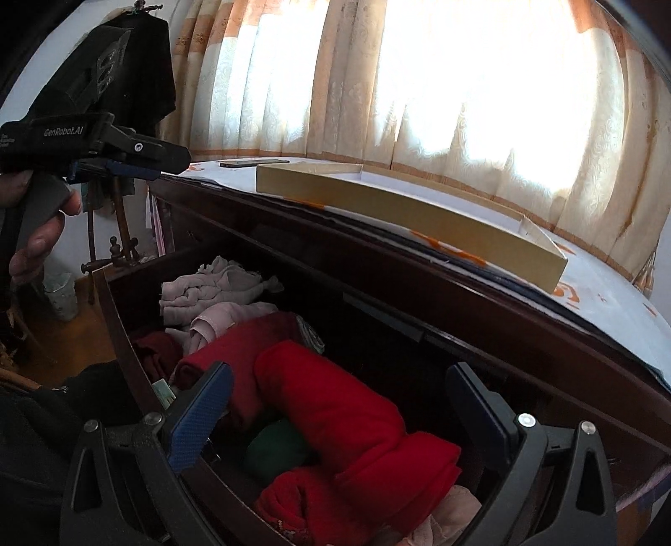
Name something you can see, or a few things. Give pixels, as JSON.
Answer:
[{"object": "open drawer", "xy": [126, 336]}]

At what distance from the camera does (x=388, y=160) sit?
68.4 cm

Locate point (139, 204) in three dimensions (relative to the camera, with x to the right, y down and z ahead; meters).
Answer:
(-1.211, -0.512, 1.158)

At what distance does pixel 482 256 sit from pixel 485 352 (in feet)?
0.220

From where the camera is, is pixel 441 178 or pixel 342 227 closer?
pixel 342 227

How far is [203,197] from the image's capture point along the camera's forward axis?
0.951ft

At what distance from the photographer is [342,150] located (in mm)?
750

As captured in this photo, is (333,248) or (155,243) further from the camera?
(155,243)

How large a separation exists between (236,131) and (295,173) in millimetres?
935

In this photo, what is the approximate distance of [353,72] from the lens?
576 mm

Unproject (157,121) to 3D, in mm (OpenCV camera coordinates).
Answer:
(-817, -752, 754)

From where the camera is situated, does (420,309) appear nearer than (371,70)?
Yes

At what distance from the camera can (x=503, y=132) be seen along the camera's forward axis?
454mm

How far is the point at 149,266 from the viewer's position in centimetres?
22.9

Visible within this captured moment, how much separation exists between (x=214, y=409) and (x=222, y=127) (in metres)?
1.258

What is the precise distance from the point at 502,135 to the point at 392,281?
598mm

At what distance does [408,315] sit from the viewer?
0.182 metres

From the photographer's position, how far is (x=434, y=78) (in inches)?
18.75
